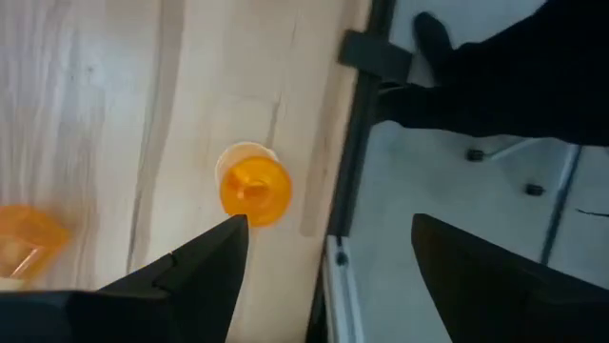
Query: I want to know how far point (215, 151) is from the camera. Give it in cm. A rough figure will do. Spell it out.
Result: twenty-two centimetres
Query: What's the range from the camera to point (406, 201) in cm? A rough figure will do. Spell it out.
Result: one hundred thirteen centimetres
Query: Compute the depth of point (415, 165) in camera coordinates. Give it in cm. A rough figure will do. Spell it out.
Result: one hundred eleven centimetres
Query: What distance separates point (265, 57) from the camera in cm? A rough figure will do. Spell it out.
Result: twenty-two centimetres
